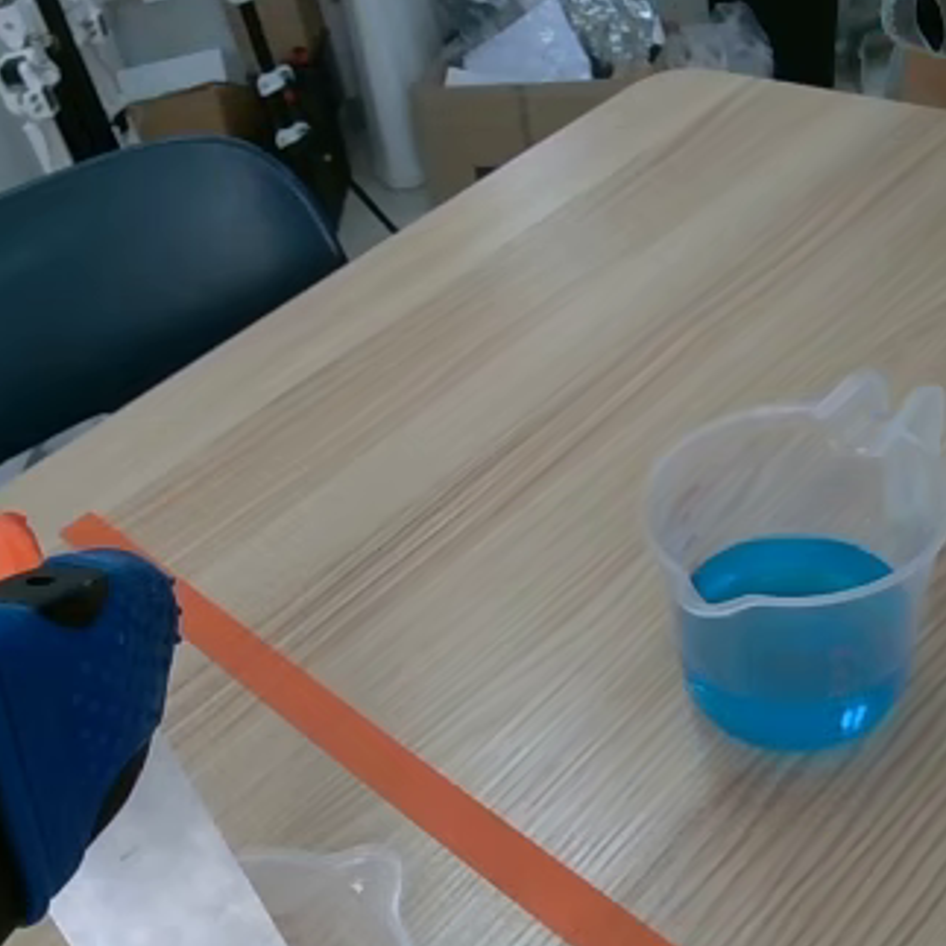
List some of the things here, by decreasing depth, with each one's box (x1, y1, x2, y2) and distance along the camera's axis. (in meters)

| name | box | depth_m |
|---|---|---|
| cardboard box | [413, 64, 653, 202] | 2.110 |
| cardboard box | [129, 85, 269, 144] | 2.021 |
| clear plastic bag | [665, 3, 773, 79] | 2.007 |

